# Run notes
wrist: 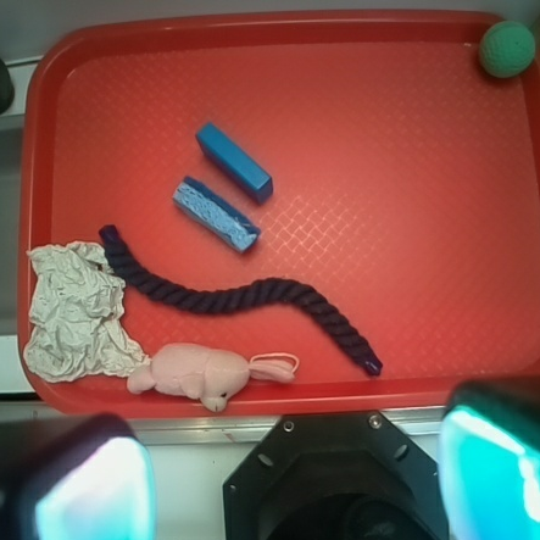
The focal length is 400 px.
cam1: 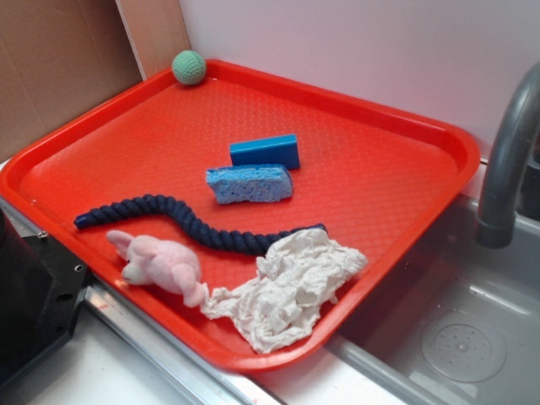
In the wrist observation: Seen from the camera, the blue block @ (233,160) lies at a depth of 282 mm.
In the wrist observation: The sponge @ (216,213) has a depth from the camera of 282 mm.
